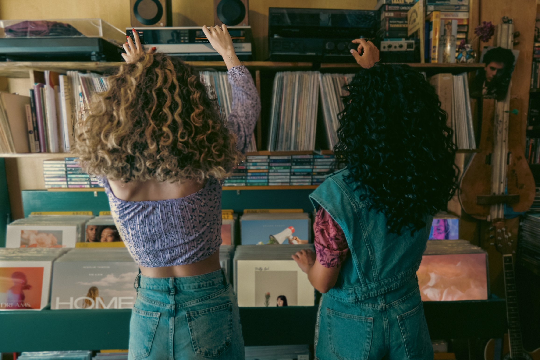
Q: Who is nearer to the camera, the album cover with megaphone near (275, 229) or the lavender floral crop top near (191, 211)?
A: The lavender floral crop top, I think.
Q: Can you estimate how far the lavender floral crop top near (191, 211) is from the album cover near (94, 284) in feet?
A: That's roughly 2.3 ft.
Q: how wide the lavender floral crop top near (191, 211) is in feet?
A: Around 1.2 ft, I'd say.
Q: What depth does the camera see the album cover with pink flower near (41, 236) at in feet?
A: About 5.7 ft.
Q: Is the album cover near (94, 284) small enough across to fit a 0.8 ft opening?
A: Nope.
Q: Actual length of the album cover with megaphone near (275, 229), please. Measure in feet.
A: I'd put the album cover with megaphone near (275, 229) at 1.0 ft.
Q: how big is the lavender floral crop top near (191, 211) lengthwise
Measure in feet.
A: I make the lavender floral crop top near (191, 211) about 1.9 ft.
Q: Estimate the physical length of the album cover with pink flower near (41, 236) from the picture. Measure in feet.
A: About 1.0 ft.
